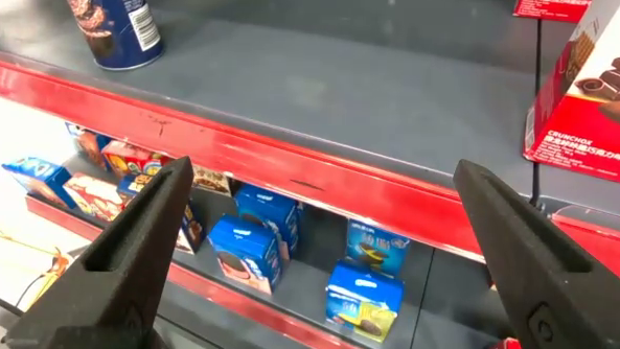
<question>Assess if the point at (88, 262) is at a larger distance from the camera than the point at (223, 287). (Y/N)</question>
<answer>N</answer>
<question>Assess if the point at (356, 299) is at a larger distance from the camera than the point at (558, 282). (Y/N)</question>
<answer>Y</answer>
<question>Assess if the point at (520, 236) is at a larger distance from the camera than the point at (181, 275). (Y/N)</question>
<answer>N</answer>
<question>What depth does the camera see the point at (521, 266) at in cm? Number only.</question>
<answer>9</answer>
